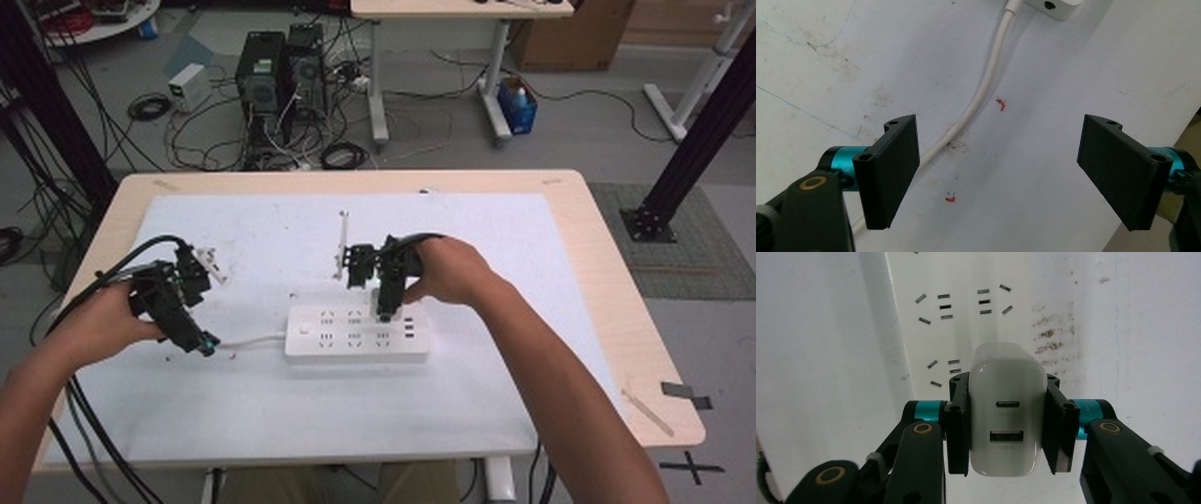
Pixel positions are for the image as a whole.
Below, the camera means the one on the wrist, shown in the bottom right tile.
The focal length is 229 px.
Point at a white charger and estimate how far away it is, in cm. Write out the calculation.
Pixel: (1008, 409)
Edge pixels: (971, 409), (1044, 409)
Size in pixels = 1044 − 971 = 73 px
Physical size ≈ 2.9 cm
Distance from the camera = focal length × physical size ÷ size in pixels = 229 × 2.9 ÷ 73 = 9.1 cm
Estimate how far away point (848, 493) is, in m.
0.05
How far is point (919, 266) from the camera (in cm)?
13.7
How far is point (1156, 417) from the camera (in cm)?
21.2
